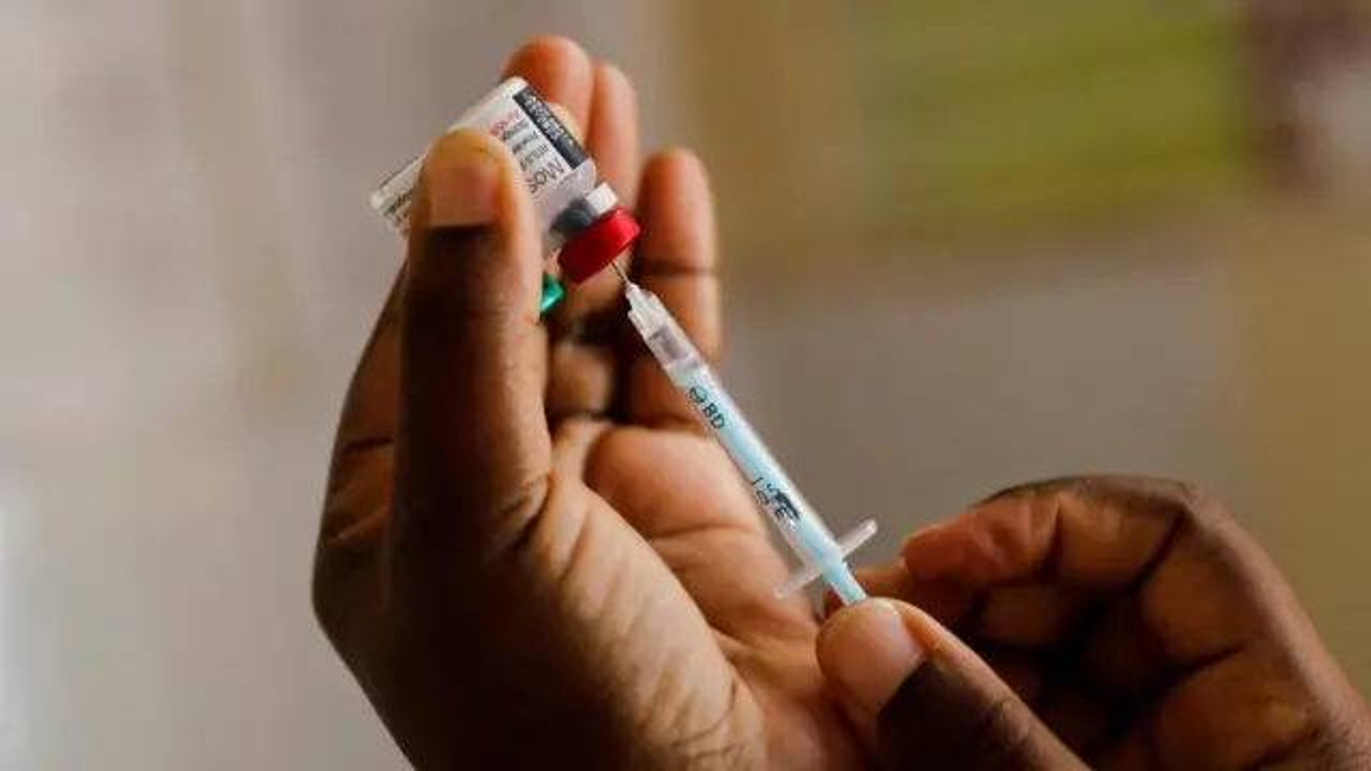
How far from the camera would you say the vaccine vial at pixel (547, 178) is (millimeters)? 476 millimeters.
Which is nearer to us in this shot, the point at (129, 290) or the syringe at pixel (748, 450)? The syringe at pixel (748, 450).
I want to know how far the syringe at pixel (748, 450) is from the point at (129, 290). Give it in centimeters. 19.7 centimeters.
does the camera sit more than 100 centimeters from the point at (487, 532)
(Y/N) N.
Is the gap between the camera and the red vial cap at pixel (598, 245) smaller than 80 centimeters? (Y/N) Y.
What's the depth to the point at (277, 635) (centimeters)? 67.0 centimeters.
